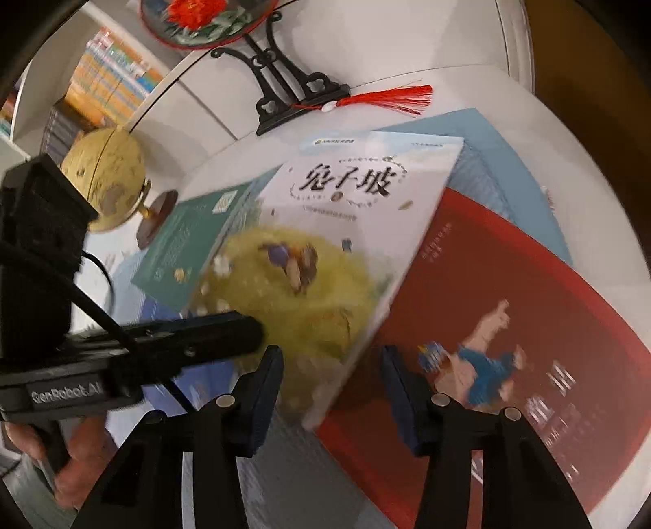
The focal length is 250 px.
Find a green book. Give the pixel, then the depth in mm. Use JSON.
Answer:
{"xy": [187, 244], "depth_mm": 267}

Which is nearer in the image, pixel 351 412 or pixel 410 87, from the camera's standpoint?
pixel 351 412

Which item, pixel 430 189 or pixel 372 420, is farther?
pixel 430 189

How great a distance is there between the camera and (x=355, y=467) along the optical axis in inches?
4.29

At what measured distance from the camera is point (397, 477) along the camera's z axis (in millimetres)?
98

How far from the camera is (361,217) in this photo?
16.2 centimetres

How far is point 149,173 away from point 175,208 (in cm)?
17.7

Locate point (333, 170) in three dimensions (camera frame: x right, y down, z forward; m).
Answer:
(0.005, -0.099, 0.198)

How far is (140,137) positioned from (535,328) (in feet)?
2.017

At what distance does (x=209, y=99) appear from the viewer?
28.5 centimetres

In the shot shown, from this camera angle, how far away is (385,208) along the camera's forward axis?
15.6cm

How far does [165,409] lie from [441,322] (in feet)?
0.845

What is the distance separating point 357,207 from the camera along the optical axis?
0.167m

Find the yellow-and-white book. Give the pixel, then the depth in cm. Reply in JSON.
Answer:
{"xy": [326, 244], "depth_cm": 16.6}

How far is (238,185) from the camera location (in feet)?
0.906

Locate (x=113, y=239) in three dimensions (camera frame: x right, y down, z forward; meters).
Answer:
(-0.736, -0.163, 0.618)

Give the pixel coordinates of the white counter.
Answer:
(590, 171)

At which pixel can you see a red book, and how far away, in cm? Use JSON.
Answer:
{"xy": [509, 305], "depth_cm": 10.4}

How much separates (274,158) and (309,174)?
0.097 m

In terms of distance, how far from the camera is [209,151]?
0.388 m

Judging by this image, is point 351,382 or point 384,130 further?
point 384,130
